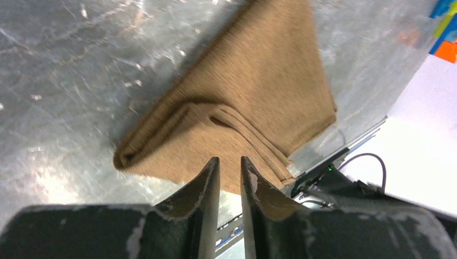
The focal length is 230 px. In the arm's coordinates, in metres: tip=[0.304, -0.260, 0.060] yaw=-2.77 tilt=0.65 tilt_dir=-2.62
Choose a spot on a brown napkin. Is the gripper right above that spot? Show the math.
Brown napkin: pixel (248, 106)
Spot straight below the gripper: (199, 127)
Error right in the picture ~ 0.054 m
Error up in the picture ~ -0.013 m, after correcting for the viewing angle (in raw pixels, the point is above the landing spot)
Picture right, in the arm's axes = (cos(yaw), sin(yaw)) = (cos(-2.77), sin(-2.77)) = (-0.932, -0.363)
Picture up, in the arm's axes = (-sin(yaw), cos(yaw)) = (0.363, -0.932)
Move = error right * picture right + error up * picture up = 0.054 * (-0.932, -0.363) + (-0.013) * (0.363, -0.932) = (-0.055, -0.007) m
New position = tip + move = (0.304, -0.260) + (-0.055, -0.007) = (0.249, -0.267) m
Length of the move = sqrt((-0.055)**2 + (-0.007)**2) = 0.055 m
Lined up (within 0.02 m)? 0.055 >= 0.02, so no
